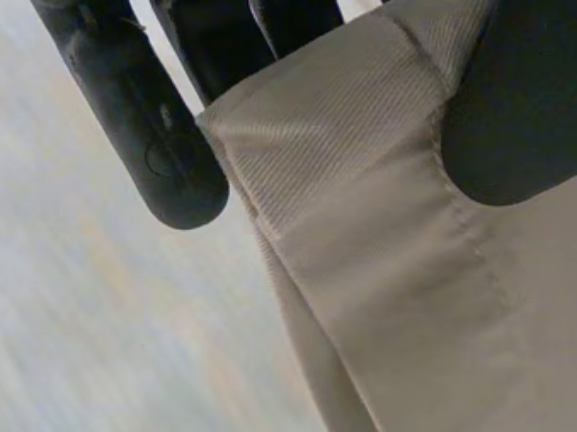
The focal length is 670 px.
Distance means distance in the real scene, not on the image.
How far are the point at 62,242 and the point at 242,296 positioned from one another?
18.6 centimetres

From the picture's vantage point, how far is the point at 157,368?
59.5 centimetres

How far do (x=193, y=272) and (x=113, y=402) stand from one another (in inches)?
5.07

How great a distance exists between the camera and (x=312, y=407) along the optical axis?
1.826 ft

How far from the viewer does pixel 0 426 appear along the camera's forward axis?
1.999 feet

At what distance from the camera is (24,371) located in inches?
24.43

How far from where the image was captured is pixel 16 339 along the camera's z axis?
633 millimetres

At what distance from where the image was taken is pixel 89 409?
1.958 ft

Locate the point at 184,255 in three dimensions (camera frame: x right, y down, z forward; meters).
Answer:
(-0.093, 0.036, 0.624)

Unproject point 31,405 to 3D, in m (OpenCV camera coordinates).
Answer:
(-0.222, 0.166, 0.609)

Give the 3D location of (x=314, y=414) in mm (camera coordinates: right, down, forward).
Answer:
(22, 164, 554)

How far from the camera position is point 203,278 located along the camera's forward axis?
24.13 inches

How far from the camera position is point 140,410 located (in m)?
0.59

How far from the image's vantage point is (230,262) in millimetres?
612
